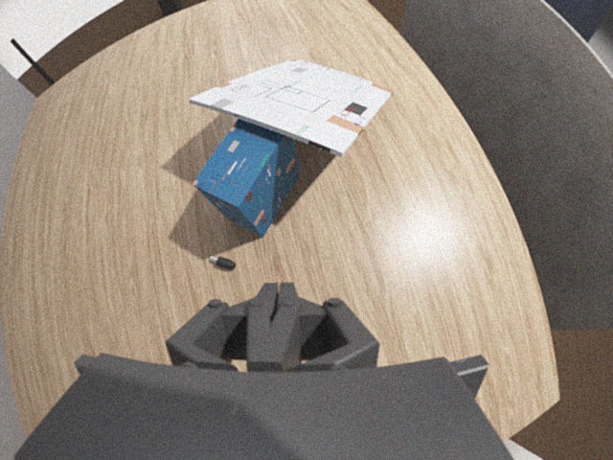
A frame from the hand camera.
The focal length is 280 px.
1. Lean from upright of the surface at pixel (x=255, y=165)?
90°
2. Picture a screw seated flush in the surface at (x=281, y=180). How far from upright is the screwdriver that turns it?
90°
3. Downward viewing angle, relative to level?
74°
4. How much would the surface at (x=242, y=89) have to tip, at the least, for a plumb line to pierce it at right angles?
28°
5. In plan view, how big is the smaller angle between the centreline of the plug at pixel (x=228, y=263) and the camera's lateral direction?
17°
